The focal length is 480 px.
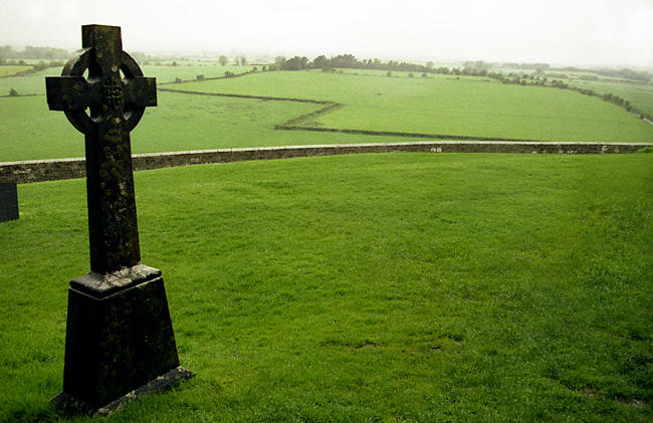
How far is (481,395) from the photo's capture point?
199 inches

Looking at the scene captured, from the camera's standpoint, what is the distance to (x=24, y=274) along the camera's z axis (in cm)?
886

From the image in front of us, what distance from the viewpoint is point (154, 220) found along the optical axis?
39.5 feet

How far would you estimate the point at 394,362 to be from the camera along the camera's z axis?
5734 millimetres

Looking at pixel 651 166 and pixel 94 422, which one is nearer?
pixel 94 422

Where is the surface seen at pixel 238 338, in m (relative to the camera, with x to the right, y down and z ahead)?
(-1.20, 1.73, 6.54)

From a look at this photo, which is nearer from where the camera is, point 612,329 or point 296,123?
point 612,329

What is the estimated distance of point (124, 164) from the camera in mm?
4777

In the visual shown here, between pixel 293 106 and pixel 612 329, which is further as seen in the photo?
pixel 293 106

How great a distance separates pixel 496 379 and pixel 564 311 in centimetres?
244

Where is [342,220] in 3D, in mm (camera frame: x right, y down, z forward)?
(386, 224, 11867)

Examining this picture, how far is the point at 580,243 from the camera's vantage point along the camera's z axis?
997 cm

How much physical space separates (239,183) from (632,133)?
3575 centimetres

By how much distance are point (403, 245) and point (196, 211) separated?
570 cm

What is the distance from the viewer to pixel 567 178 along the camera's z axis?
51.9ft

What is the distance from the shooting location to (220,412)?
4648 millimetres

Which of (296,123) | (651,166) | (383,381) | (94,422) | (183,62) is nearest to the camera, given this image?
(94,422)

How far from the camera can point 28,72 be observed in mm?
37062

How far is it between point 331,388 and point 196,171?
46.9 ft

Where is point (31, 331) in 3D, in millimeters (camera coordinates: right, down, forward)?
(-4034, 1636, 6555)

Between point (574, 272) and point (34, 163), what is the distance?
17.5 meters

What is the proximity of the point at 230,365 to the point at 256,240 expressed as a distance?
5015mm

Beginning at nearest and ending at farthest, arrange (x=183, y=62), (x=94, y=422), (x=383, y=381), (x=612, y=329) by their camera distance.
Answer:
1. (x=94, y=422)
2. (x=383, y=381)
3. (x=612, y=329)
4. (x=183, y=62)
